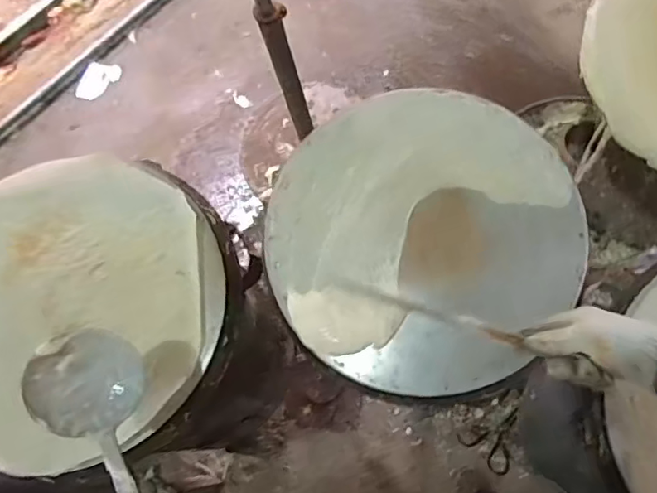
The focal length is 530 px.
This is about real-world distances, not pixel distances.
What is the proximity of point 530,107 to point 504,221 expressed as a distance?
2.022 ft

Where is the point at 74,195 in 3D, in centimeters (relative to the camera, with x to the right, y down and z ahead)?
(-32.7, -6.2, 74.8)

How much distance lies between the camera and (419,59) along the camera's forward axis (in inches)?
70.00

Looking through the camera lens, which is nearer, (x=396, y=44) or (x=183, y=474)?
(x=183, y=474)

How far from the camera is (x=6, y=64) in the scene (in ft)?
6.563

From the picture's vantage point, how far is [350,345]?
0.620 meters

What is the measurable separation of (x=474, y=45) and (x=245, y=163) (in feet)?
2.728

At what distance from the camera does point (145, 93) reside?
1935 millimetres

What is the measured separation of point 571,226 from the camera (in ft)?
2.092

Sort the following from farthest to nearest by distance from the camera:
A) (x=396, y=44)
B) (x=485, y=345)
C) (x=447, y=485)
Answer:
(x=396, y=44) → (x=447, y=485) → (x=485, y=345)

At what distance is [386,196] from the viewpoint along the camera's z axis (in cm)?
67.8

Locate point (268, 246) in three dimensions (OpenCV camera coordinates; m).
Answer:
(-0.073, 0.002, 0.684)

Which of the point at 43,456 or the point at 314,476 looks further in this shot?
the point at 314,476

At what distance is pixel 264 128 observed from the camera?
5.332 feet

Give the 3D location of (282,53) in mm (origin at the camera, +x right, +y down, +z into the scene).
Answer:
(-94, -419, 1234)

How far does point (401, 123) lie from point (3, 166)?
59.02 inches

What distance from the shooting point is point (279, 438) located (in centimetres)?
135.9

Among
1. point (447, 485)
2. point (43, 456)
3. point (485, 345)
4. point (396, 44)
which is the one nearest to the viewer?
point (485, 345)

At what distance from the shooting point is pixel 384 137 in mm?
703

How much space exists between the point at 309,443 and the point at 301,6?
143.0 cm

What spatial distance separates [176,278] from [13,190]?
0.829 feet

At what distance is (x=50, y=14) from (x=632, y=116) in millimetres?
1999
